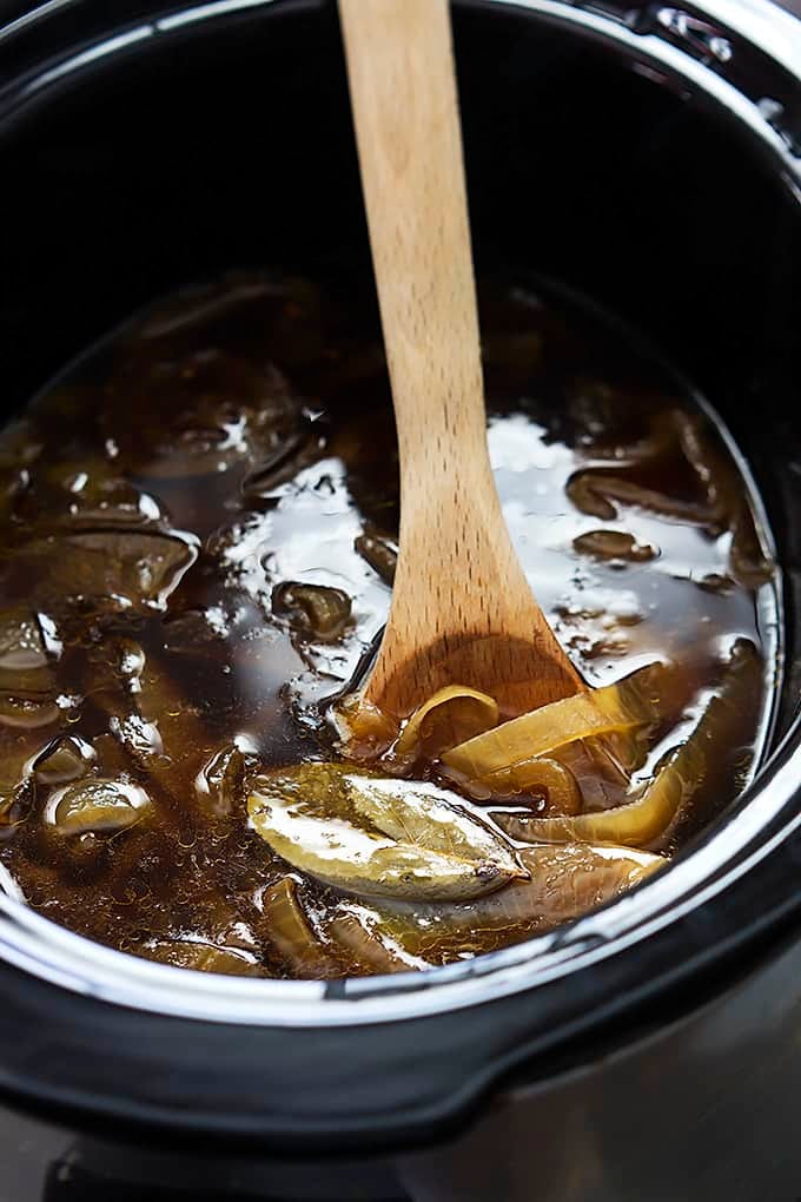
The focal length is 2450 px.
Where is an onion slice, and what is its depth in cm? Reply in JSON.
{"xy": [555, 730], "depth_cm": 55.0}
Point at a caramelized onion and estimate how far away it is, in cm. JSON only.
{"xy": [663, 784], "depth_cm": 54.8}
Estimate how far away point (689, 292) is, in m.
0.643
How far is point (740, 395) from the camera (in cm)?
63.7
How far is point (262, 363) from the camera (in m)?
0.660
